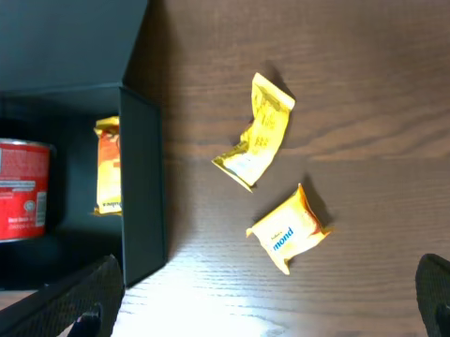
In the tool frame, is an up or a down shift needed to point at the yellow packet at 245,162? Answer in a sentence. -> Move the gripper down.
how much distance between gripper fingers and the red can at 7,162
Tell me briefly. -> About 31.5cm.
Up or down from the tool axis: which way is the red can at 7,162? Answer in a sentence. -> The gripper should go down.
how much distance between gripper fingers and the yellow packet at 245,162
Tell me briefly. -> About 21.1cm.
